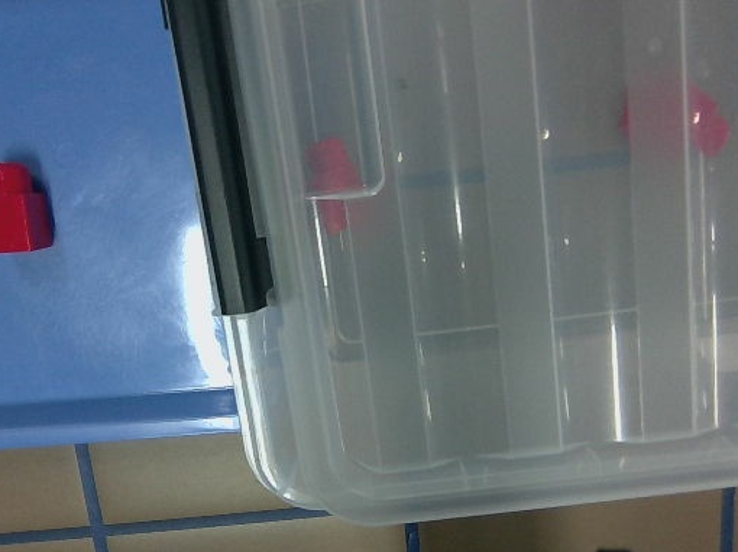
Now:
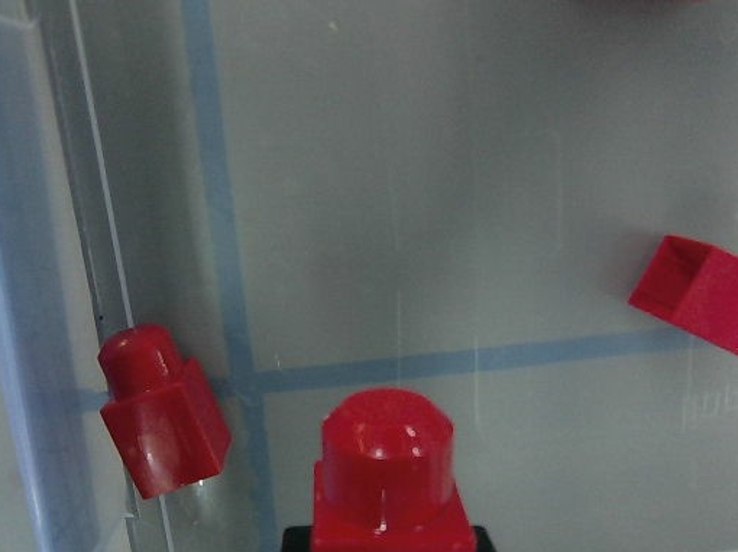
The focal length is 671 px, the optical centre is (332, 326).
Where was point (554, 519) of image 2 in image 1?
[570, 277]
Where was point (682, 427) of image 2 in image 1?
[650, 215]
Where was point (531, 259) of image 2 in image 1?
[552, 105]
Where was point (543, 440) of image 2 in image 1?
[561, 223]
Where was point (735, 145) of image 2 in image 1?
[675, 32]
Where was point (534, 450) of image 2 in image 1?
[556, 230]
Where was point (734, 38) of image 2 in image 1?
out of view
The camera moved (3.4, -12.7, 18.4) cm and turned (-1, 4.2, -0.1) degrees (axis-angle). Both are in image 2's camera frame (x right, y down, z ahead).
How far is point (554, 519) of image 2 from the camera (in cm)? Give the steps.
Match in image 1: (570, 277)
Lens distortion: small
With the camera's turn undone = (570, 277) rotated by (1, -4.2, 0.1) degrees = (516, 267)
Parallax in y = 267 − 519 = -252 px
Pixels from centre = 267 − 326 = -59 px
Depth = (focal length × move down − pixels from centre × move ahead) / parallax = (671 × (-12.7) − (-59) × 18.4) / (-252) = (-8521.7 − (-1085.6)) / (-252) = -7436.1 / (-252) = 29.5 cm
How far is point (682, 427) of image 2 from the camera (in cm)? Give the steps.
Match in image 1: (650, 215)
Lens distortion: small
With the camera's turn undone = (650, 215) rotated by (1, -4.2, 0.1) degrees = (593, 207)
Parallax in y = 207 − 427 = -220 px
Pixels from centre = 207 − 326 = -119 px
Depth = (focal length × move down − pixels from centre × move ahead) / parallax = (671 × (-12.7) − (-119) × 18.4) / (-220) = (-8521.7 − (-2189.6)) / (-220) = -6332.1 / (-220) = 28.8 cm
